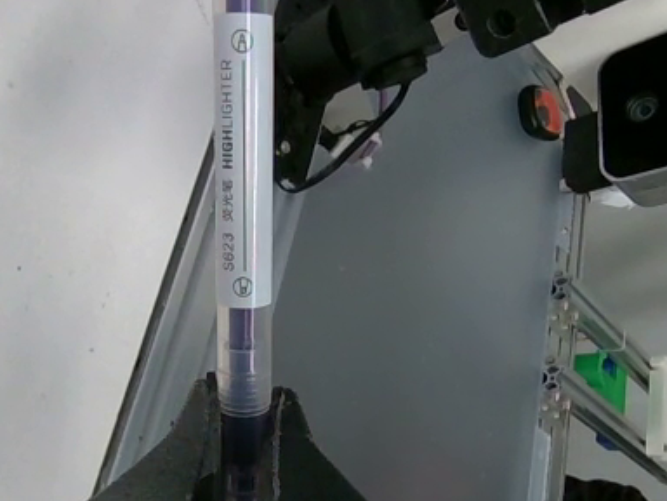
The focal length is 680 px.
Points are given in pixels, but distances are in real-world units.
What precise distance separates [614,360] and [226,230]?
938mm

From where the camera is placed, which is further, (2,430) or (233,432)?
(2,430)

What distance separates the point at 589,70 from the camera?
215mm

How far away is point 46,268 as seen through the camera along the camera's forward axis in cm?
39.7

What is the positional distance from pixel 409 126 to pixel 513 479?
15.44 inches

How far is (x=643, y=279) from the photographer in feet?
4.926

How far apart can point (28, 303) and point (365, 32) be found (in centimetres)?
28.8

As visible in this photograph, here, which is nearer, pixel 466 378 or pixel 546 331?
pixel 466 378

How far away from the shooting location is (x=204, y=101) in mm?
514

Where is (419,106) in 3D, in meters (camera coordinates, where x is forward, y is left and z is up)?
(0.723, -0.087, 0.145)

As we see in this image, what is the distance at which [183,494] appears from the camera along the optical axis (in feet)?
0.269

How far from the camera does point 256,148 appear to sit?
11.4 cm

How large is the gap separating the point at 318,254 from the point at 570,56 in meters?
0.373

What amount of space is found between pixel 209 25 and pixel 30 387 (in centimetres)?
30.4

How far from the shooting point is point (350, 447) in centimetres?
55.6

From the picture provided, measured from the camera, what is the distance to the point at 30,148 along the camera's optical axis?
0.404 metres

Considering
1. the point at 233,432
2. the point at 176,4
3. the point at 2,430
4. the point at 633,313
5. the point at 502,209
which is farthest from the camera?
the point at 633,313

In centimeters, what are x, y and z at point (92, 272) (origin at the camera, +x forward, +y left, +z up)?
(41.9, 15.1, -1.4)

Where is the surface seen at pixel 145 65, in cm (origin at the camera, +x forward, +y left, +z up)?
(47.9, 13.2, 12.8)

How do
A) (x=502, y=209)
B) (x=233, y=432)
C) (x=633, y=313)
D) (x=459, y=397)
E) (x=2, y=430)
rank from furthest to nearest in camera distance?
(x=633, y=313)
(x=502, y=209)
(x=459, y=397)
(x=2, y=430)
(x=233, y=432)

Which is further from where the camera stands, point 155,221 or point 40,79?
point 155,221

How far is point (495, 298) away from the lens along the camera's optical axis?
2.537 feet

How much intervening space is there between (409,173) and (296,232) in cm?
17.8
